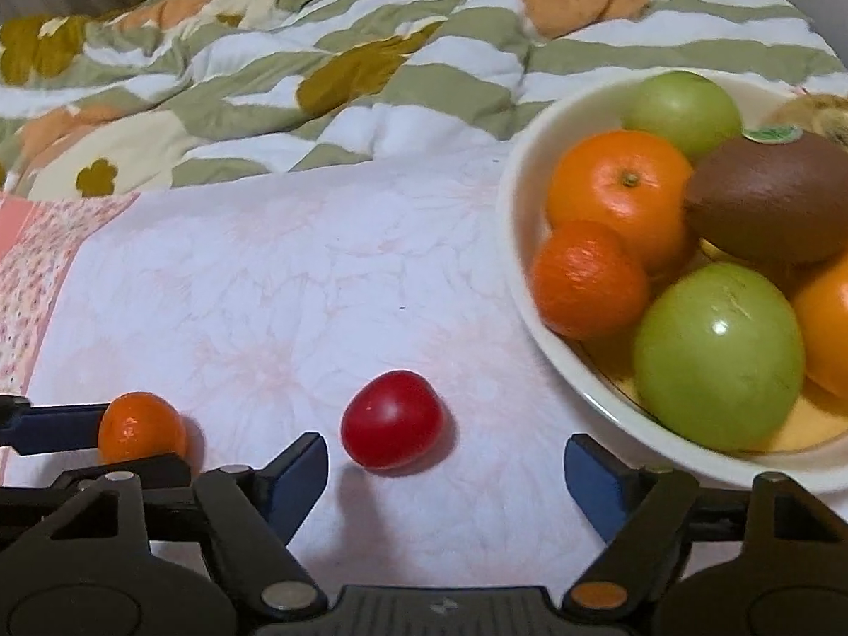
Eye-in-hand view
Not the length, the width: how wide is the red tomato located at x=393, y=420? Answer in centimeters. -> 3.5
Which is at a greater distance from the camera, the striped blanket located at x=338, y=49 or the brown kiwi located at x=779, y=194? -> striped blanket
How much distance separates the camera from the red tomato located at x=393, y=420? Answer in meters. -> 0.163
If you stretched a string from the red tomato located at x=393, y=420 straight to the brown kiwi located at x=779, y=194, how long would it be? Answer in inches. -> 5.3
